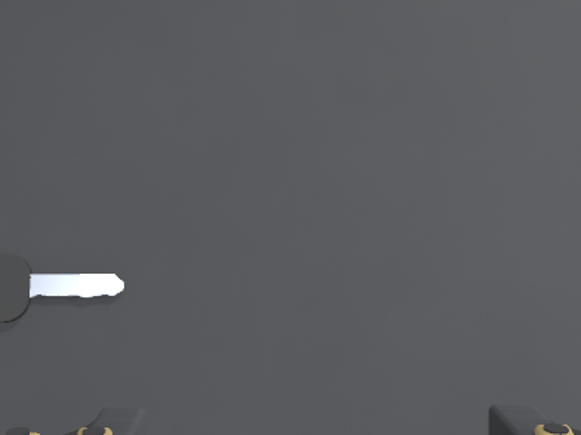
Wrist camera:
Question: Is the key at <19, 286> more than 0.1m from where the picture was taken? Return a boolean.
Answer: True

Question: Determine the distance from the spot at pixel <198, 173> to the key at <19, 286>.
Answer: 0.070m

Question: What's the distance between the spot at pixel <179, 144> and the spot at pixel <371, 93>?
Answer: 0.070m

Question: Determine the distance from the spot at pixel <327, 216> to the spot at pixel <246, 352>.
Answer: 0.053m

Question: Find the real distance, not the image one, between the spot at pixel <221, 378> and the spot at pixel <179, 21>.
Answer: 0.128m

